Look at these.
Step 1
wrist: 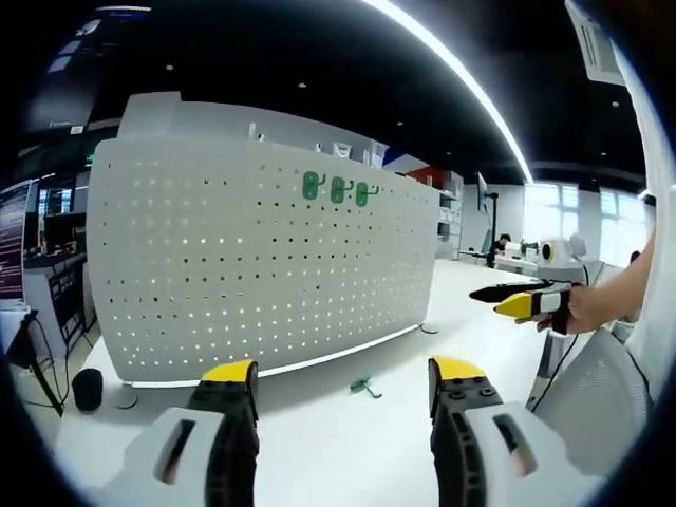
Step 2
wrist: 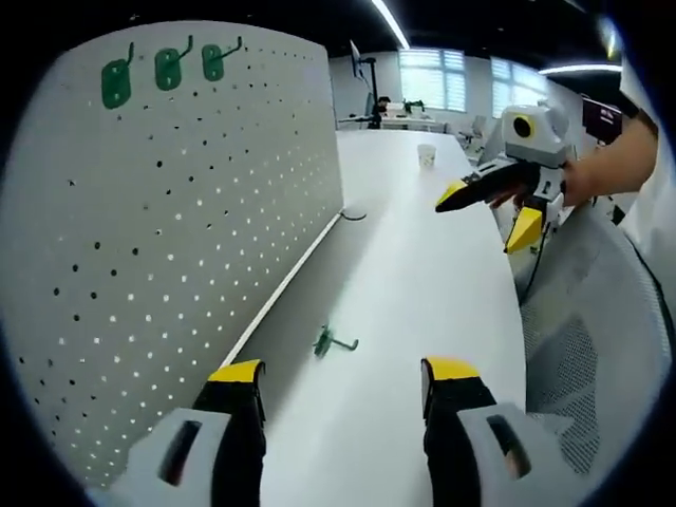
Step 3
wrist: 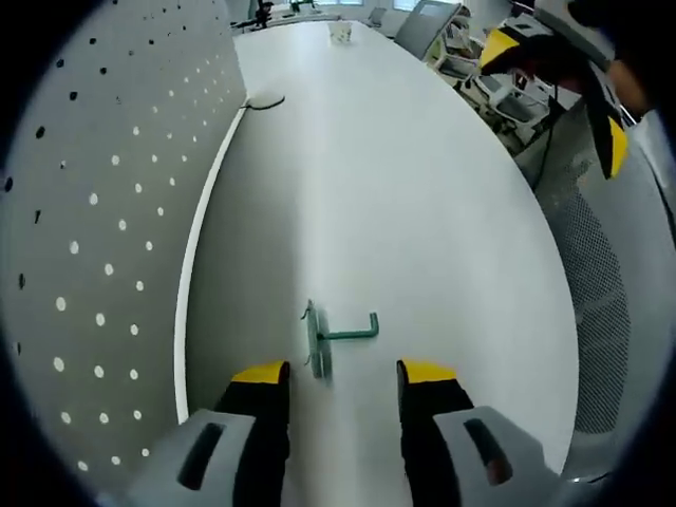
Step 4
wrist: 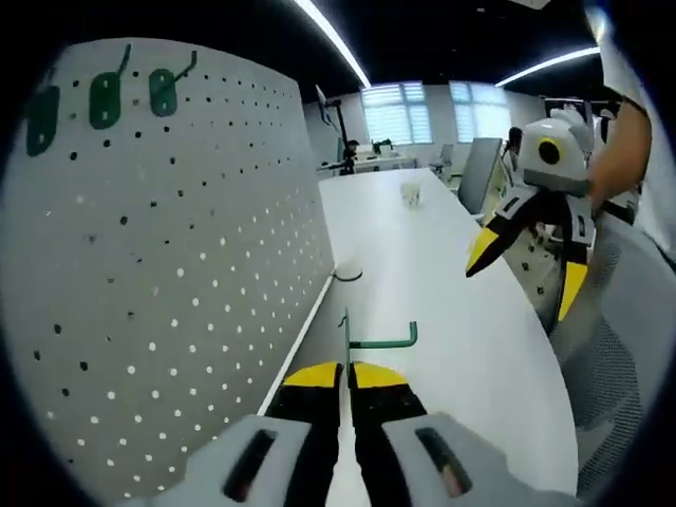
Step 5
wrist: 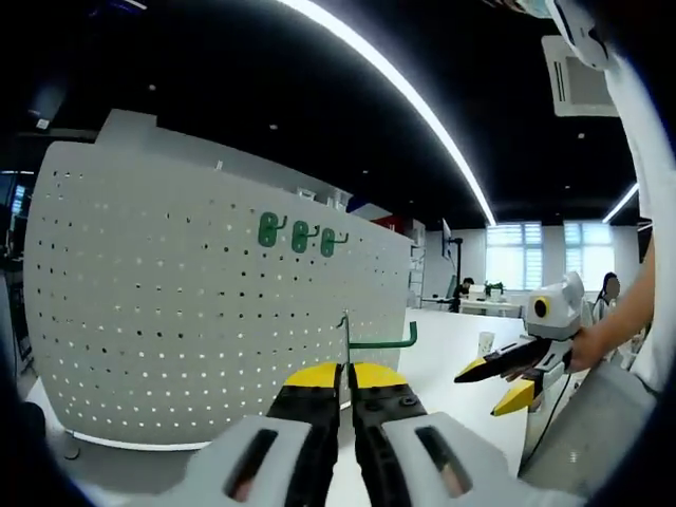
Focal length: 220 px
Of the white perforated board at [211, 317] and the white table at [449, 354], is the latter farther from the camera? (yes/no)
Yes.
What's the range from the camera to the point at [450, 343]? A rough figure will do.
85cm.
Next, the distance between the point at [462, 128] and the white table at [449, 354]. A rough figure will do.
269cm.
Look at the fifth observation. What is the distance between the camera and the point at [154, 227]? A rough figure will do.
17cm.
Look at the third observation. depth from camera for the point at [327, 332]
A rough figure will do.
13cm.
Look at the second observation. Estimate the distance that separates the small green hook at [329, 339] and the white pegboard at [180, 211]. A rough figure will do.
21cm.
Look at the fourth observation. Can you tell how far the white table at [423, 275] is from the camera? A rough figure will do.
39cm.
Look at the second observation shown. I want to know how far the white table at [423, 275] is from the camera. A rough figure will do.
32cm.
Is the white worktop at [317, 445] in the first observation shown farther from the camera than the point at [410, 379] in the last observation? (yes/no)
No.
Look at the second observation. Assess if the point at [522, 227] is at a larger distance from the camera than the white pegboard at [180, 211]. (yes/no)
No.
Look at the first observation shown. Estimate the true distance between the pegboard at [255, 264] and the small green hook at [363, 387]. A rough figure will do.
26cm.
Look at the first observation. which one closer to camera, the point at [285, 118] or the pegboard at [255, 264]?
The pegboard at [255, 264].
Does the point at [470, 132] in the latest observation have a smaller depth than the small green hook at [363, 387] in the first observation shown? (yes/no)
No.
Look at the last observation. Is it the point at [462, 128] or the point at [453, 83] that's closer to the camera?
The point at [453, 83].
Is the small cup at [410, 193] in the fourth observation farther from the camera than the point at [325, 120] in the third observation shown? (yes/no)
Yes.
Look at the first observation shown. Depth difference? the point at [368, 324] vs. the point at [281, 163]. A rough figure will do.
16cm.
